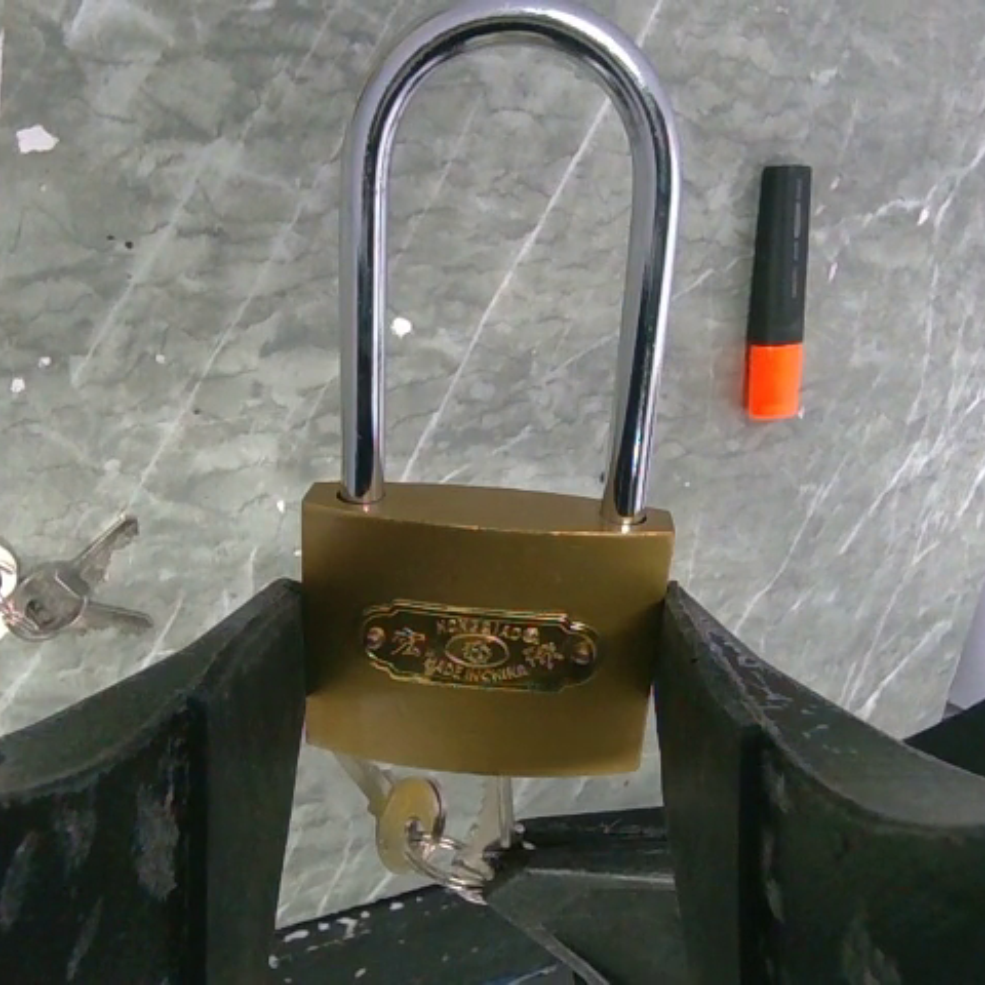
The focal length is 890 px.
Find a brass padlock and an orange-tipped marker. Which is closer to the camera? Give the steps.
Brass padlock: at (481, 589), depth ≈ 13.3 cm
Orange-tipped marker: at (784, 200), depth ≈ 36.3 cm
Depths: 13.3 < 36.3
Closer: brass padlock
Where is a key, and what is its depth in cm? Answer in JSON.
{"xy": [46, 606], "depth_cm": 24.3}
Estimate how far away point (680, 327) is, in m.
0.362
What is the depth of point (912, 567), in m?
0.539
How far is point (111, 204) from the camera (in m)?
0.227
